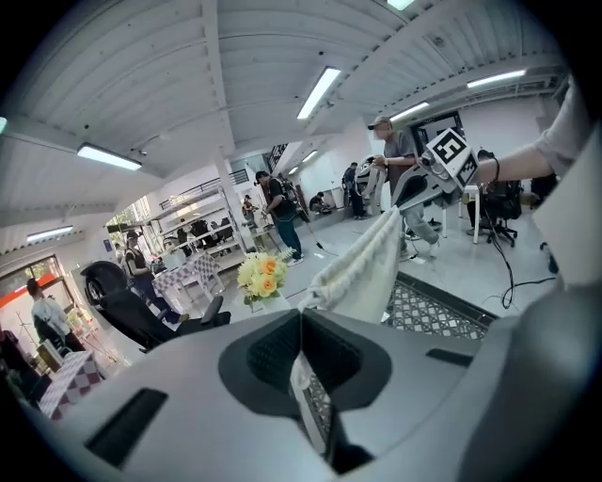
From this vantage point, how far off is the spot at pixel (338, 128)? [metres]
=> The depth is 3.675 m.
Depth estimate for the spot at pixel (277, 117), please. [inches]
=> The spot at pixel (277, 117) sits about 96.8 in away.
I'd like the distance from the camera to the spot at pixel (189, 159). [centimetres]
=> About 262.9 cm.
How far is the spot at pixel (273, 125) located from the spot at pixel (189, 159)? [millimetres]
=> Estimated: 2159 mm.
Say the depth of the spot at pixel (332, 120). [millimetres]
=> 3119 mm from the camera.
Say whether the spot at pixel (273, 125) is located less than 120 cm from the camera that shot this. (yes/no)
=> No.
